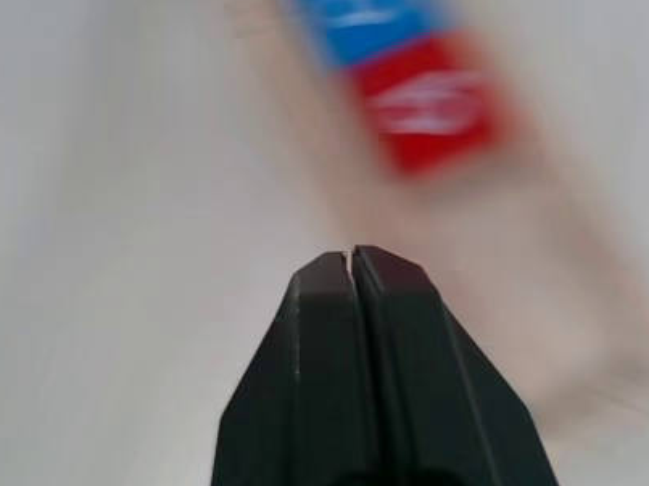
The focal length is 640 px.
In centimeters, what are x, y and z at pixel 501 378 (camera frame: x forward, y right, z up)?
(6.9, 1.9, -1.5)

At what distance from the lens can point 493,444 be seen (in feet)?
0.203

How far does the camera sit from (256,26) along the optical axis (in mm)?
180

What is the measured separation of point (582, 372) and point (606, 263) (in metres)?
0.030

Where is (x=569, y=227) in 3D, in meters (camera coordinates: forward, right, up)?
(0.173, 0.066, 0.004)

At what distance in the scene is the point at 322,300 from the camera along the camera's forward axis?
76mm

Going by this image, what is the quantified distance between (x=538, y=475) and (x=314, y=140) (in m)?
0.126

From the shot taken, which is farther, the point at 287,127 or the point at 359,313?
the point at 287,127

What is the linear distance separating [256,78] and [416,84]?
0.045 metres

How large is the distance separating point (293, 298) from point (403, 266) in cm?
1.6

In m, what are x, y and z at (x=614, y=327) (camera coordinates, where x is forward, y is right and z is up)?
(0.169, 0.076, -0.022)

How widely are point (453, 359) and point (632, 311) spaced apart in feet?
0.396

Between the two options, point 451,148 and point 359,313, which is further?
point 451,148

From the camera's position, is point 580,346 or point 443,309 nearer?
point 443,309

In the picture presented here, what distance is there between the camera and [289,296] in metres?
0.081

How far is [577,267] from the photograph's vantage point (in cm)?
17.2

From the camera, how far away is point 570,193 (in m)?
0.173

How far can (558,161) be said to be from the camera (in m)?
0.173

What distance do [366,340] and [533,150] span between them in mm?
117

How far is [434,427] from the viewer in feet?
0.202

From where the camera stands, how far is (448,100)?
164 millimetres
